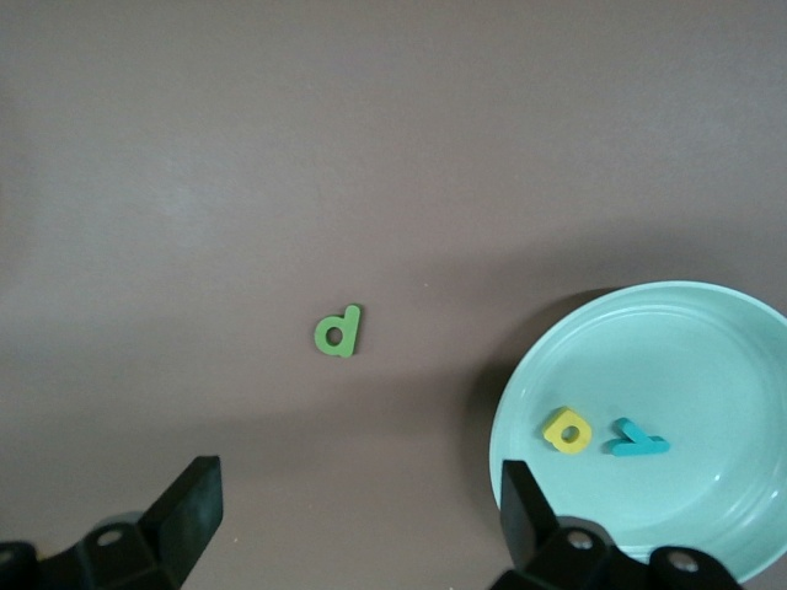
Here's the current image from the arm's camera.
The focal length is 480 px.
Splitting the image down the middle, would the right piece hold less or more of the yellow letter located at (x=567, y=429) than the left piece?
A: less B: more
B
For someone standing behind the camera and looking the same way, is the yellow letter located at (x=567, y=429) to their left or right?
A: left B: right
B
